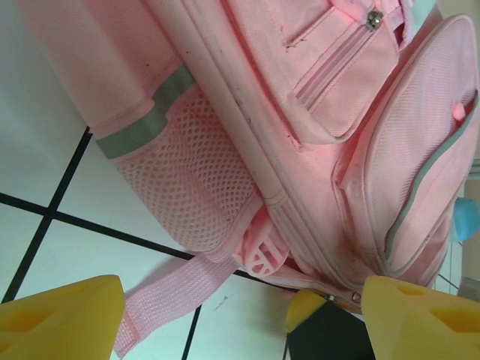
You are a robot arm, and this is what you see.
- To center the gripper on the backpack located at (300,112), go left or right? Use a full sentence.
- The lateral correction needed for the backpack located at (300,112) is to the right.
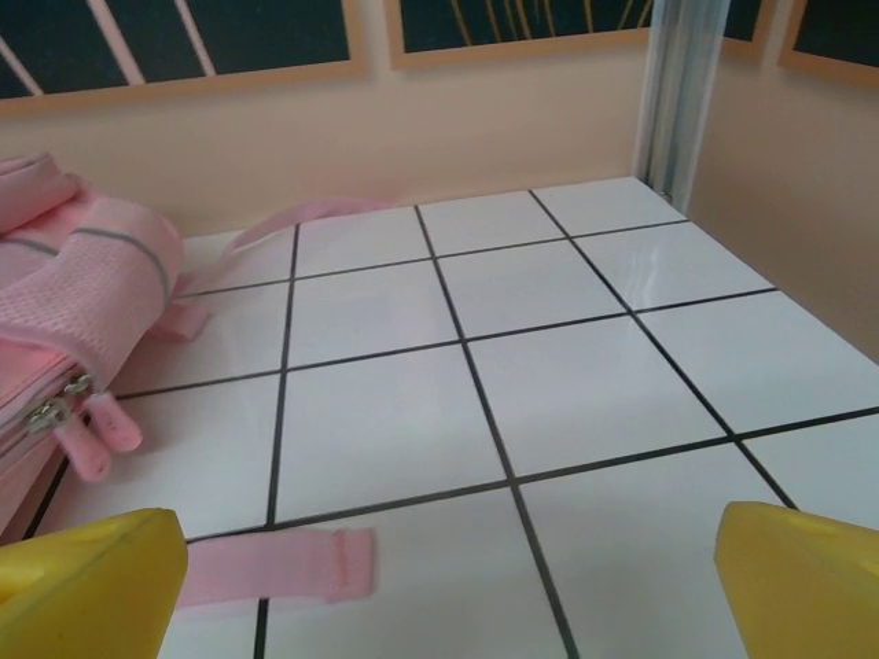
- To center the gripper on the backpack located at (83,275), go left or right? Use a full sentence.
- The lateral correction needed for the backpack located at (83,275) is to the left.
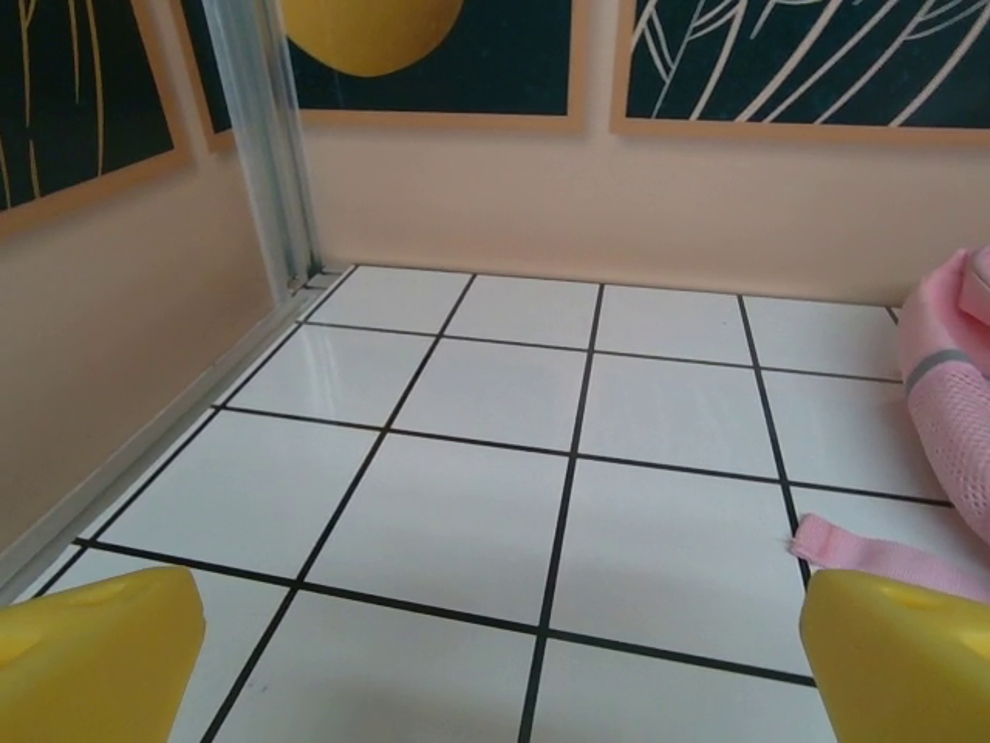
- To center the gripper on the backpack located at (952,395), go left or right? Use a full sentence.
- The lateral correction needed for the backpack located at (952,395) is to the right.
